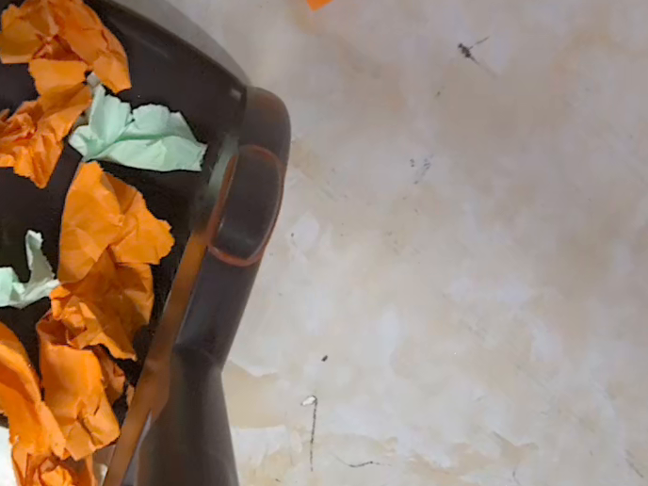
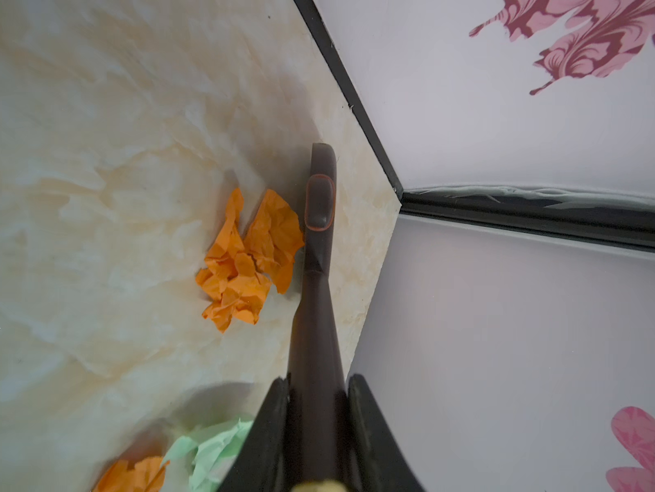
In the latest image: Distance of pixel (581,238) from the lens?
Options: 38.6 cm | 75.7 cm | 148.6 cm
38.6 cm
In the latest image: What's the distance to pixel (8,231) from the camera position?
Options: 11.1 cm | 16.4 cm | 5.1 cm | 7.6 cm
11.1 cm
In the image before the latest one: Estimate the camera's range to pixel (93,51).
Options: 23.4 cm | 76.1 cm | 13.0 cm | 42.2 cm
23.4 cm
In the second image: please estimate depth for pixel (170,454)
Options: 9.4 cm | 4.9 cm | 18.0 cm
18.0 cm
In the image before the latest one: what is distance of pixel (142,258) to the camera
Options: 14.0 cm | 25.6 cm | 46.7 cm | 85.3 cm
25.6 cm
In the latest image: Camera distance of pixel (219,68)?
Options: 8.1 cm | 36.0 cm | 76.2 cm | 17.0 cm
17.0 cm
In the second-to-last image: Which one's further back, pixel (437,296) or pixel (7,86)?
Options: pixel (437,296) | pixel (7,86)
pixel (437,296)
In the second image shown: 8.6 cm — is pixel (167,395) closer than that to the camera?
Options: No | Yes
No
